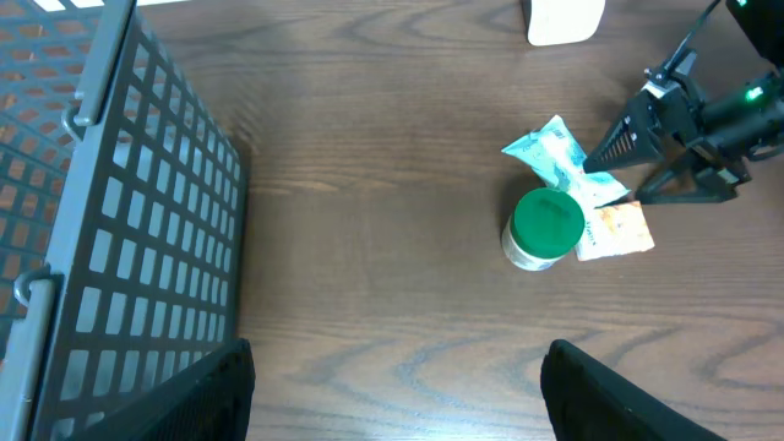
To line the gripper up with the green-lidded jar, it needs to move fourteen centimetres to the right.
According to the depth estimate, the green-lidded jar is thirty-seven centimetres from the camera.
